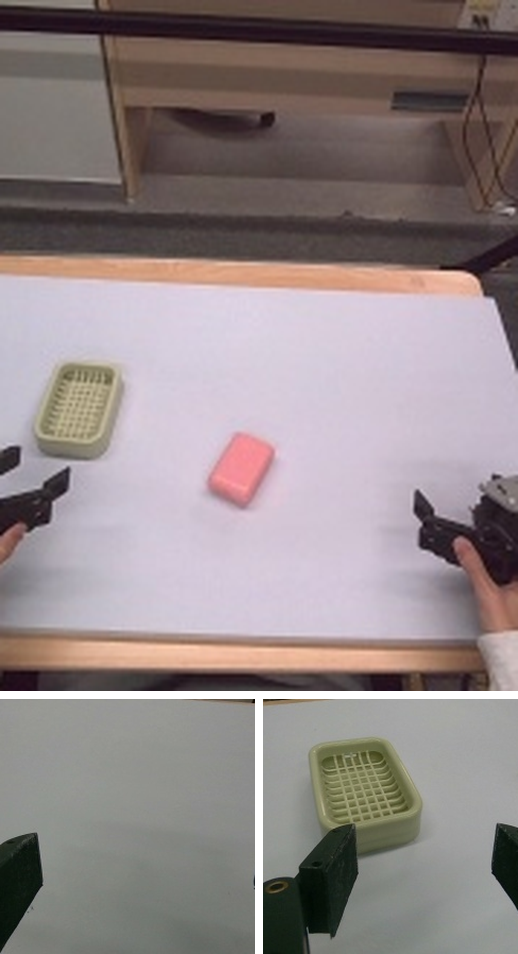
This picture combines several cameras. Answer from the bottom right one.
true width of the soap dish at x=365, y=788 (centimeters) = 8.2
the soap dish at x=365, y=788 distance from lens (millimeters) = 226
